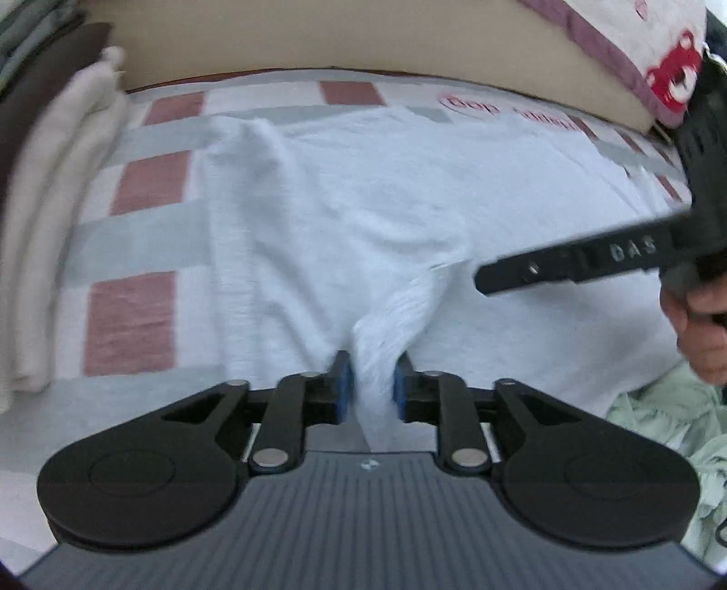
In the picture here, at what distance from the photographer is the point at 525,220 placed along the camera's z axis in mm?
296

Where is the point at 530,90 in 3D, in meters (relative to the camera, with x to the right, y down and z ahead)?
(0.281, -0.362, 0.467)

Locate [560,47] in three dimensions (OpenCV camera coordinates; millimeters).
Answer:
(319, -417, 382)

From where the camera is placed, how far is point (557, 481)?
0.051 m

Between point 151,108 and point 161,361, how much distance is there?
13.25 inches

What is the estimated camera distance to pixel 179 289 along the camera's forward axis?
0.684 ft

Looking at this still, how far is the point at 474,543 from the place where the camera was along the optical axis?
0.041 m

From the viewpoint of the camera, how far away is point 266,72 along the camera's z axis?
349mm

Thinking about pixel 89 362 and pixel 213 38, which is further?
pixel 213 38

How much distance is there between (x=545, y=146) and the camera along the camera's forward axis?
0.405m

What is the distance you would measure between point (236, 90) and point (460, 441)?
0.436 m

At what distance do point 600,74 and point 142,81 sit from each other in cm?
76.2

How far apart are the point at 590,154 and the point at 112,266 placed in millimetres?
642

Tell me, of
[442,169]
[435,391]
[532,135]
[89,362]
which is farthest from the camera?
[532,135]

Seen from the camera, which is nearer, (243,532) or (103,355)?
(243,532)

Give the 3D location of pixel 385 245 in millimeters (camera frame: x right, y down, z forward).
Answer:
(10, -32, 216)

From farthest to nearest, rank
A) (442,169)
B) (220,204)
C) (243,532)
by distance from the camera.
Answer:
(442,169) > (220,204) > (243,532)

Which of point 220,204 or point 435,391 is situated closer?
point 435,391

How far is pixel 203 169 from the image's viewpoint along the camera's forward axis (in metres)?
0.263

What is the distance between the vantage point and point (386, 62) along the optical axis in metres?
0.382

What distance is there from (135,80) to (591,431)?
50.9 cm

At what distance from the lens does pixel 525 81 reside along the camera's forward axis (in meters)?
0.446

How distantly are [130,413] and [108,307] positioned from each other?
0.082 meters
